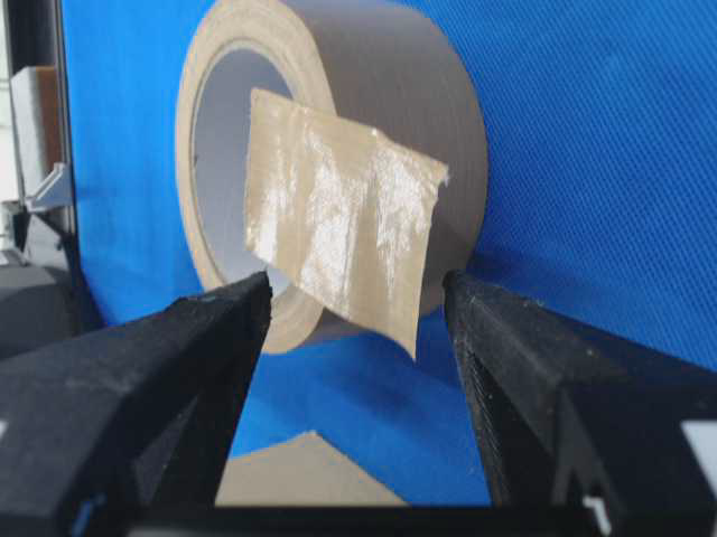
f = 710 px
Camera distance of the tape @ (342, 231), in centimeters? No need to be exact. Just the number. 16
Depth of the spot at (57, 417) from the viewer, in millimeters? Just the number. 67
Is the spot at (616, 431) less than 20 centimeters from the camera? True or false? True
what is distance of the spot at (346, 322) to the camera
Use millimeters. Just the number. 183
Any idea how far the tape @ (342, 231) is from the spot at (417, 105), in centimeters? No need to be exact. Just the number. 4
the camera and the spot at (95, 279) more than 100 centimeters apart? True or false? False
